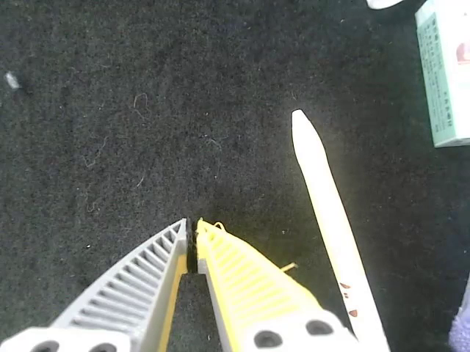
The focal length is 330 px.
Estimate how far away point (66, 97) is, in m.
0.18
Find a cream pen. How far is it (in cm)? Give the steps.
Location: (330, 221)
Endpoints: (322, 237), (350, 228)
Apparent span = √((350 - 322)² + (237 - 228)²) = 29 px
True span ≈ 1.3 cm
Depth = focal length × true span / apparent span = 330 × 1.3 / 29 = 14.8 cm
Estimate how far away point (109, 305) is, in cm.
8.4
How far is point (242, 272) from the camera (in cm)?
10.1
